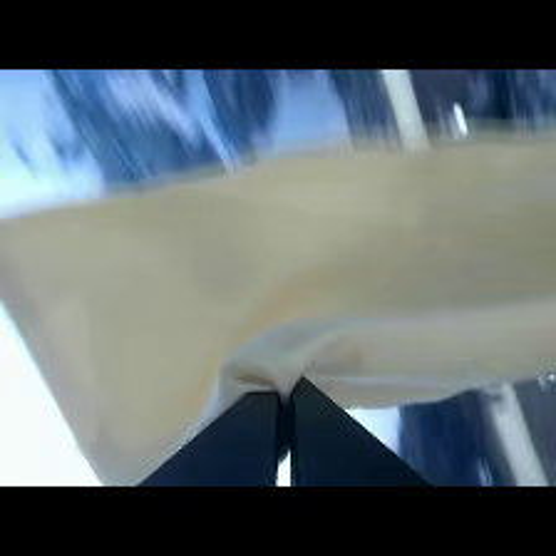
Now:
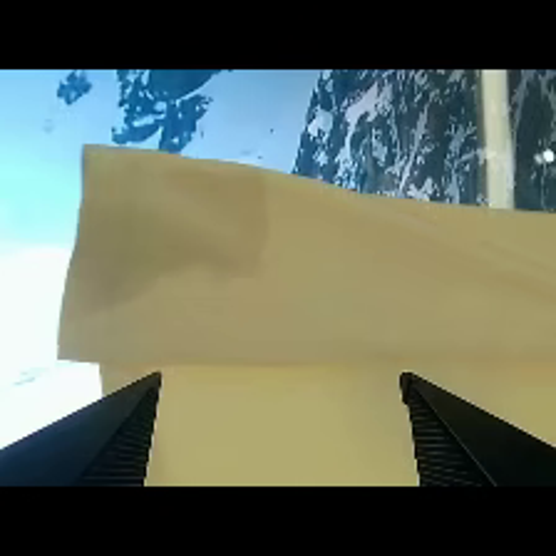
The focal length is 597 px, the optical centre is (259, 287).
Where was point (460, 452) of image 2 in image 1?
on the gripper
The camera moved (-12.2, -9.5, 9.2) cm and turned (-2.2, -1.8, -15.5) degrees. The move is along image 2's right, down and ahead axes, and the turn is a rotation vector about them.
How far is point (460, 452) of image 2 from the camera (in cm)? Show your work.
Same point in image 1: it moves with the camera, so can't triangulate
Depth by eye ≈ 8.6 cm
